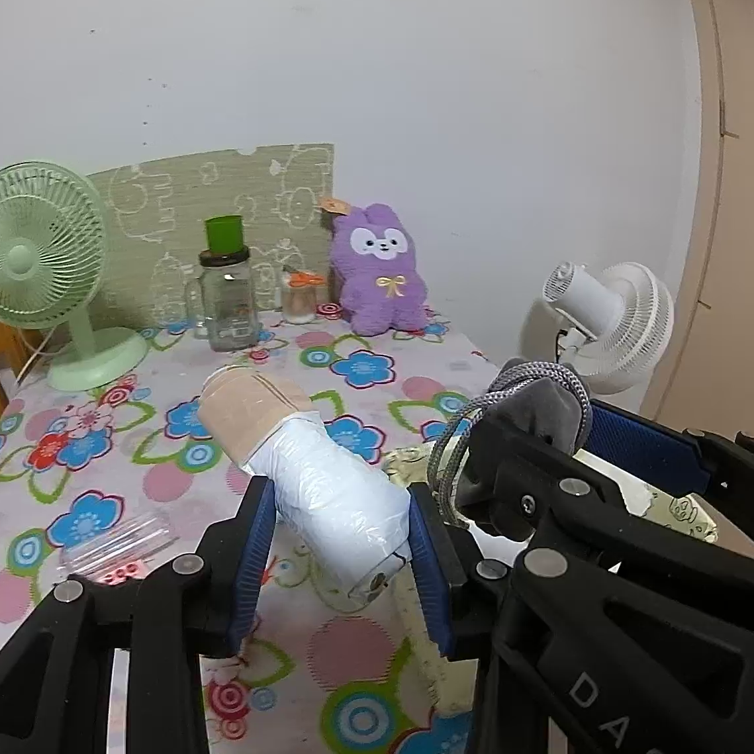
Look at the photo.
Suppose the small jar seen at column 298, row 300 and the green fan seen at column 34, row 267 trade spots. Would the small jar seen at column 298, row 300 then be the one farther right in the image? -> no
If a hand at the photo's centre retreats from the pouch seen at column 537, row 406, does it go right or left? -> left
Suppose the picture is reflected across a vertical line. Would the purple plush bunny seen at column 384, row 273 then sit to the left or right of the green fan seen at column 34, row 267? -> left
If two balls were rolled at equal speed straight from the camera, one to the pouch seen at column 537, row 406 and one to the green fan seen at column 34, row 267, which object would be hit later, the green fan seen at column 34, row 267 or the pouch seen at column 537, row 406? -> the green fan
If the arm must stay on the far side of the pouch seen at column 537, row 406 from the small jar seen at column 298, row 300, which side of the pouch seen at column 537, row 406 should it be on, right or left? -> right
